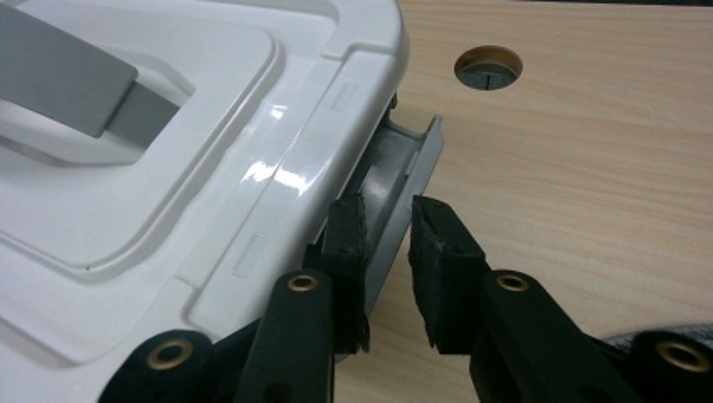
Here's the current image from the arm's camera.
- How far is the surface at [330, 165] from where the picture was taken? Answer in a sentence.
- The distance from the camera to the surface at [330, 165] is 10.0 cm.
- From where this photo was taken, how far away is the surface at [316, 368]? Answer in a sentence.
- The distance from the camera to the surface at [316, 368] comes out to 5.0 cm.
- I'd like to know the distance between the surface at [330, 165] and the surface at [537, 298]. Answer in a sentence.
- The actual distance between the surface at [330, 165] and the surface at [537, 298] is close to 5.9 cm.
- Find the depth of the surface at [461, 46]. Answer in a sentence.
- The surface at [461, 46] sits 29.9 cm from the camera.
